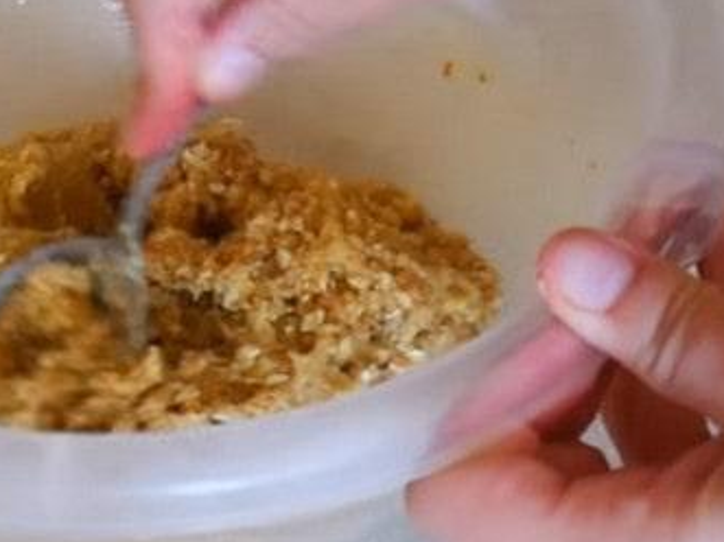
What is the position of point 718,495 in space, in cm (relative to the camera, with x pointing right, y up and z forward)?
(8, -5, 42)

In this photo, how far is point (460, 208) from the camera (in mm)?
594

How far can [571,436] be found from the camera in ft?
1.60

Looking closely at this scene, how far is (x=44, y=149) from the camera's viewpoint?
0.59 metres

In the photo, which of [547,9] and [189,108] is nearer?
[189,108]

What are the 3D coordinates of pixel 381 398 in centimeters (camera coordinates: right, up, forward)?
(0, -3, 40)

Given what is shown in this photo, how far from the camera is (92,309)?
53cm

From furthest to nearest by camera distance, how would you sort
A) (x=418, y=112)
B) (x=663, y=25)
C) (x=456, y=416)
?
1. (x=418, y=112)
2. (x=663, y=25)
3. (x=456, y=416)

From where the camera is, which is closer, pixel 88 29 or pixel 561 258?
pixel 561 258

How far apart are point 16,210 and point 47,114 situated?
6 centimetres

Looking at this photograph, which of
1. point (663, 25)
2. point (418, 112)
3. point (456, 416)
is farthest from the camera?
point (418, 112)

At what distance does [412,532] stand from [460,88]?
14cm

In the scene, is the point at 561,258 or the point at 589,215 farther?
the point at 589,215

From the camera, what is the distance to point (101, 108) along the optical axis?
626 millimetres

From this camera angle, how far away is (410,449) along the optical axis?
41cm

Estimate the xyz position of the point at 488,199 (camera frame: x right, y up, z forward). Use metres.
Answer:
(0.04, 0.02, 0.59)

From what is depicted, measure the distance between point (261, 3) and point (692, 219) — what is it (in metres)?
0.12

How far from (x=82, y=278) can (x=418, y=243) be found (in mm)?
100

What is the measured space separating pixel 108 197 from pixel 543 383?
0.19 m

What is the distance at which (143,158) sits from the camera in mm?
503

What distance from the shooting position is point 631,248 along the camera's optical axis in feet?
1.40

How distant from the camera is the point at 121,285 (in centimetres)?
54

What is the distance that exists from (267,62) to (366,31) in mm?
171
